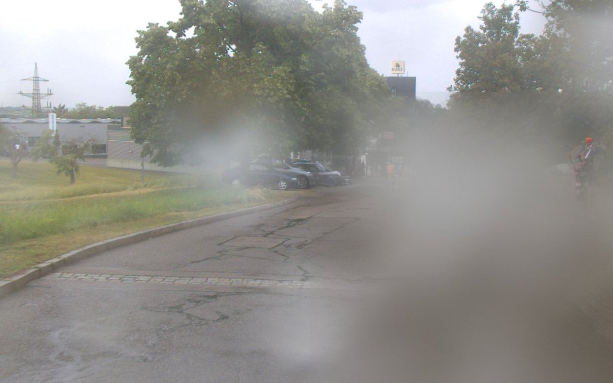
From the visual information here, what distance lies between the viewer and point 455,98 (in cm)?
3371

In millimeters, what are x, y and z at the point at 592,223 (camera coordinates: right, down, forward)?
(7875, 838, 21426)

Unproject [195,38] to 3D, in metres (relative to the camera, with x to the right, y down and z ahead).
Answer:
(-4.32, -5.69, 30.18)

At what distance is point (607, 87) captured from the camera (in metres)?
8.74

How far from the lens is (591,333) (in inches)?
302

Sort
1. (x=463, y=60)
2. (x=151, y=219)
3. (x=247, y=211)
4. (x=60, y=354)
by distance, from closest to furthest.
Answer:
(x=60, y=354) → (x=151, y=219) → (x=247, y=211) → (x=463, y=60)

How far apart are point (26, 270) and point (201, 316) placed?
2.86 meters

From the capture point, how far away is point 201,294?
9030mm

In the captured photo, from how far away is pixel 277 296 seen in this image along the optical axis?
9079mm

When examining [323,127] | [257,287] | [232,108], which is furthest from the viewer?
[323,127]

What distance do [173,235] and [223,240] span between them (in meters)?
1.20

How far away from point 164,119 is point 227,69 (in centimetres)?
303

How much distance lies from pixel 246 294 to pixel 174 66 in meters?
22.3

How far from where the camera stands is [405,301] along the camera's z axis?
9083 millimetres

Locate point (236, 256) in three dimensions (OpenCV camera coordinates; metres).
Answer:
(-1.13, 1.00, 12.57)

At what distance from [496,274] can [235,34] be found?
73.4ft

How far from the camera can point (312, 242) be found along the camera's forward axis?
14.8 m

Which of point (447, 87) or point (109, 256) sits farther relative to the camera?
point (447, 87)

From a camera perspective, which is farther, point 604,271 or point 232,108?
point 232,108

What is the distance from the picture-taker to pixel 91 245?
12309mm

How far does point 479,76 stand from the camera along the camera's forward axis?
3109 centimetres

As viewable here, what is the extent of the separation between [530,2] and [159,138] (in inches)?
851

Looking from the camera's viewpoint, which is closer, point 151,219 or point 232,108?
point 151,219
